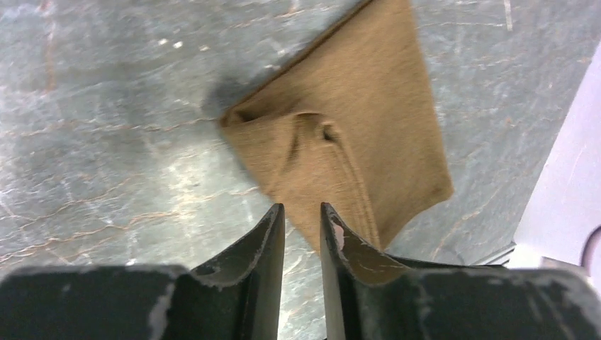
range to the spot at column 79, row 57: 5.4 inches.
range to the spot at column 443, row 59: 11.5 inches.
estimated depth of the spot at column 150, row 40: 5.9 inches.
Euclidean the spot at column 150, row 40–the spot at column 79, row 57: 1.3 inches.
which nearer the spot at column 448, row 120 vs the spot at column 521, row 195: The spot at column 448, row 120.
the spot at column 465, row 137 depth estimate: 14.7 inches.
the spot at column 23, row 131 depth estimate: 5.3 inches.
